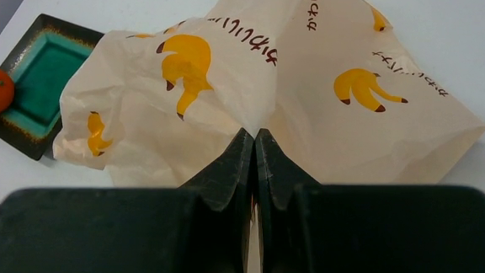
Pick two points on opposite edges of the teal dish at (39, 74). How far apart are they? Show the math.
True size ≈ 21.3 cm
Edge pixels: (11, 144), (64, 21)
Size in the image = √((64 - 11)² + (144 - 21)²) = 134 px
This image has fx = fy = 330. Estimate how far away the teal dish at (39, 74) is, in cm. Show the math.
Distance = focal length × true size / size in the image = 330 × 21.3 / 134 = 52.5 cm
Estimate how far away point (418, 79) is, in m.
0.364
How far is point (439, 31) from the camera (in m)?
0.394
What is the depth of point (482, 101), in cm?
34.6
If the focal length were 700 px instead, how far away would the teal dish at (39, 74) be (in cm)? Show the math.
Distance = focal length × true size / size in the image = 700 × 21.3 / 134 = 111.3 cm
